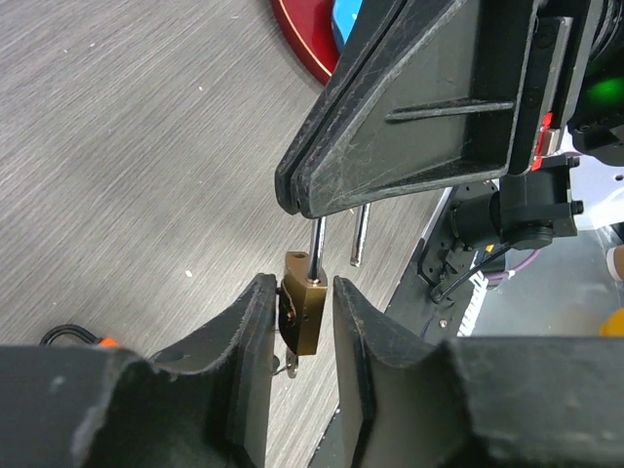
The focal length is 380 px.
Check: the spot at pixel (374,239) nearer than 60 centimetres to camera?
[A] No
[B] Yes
B

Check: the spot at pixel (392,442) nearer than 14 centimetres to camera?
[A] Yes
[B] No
A

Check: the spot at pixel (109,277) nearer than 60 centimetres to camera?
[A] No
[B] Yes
B

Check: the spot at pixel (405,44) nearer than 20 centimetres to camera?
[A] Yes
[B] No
A

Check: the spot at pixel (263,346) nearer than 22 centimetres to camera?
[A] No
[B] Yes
B

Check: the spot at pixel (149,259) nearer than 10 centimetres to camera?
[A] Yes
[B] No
B

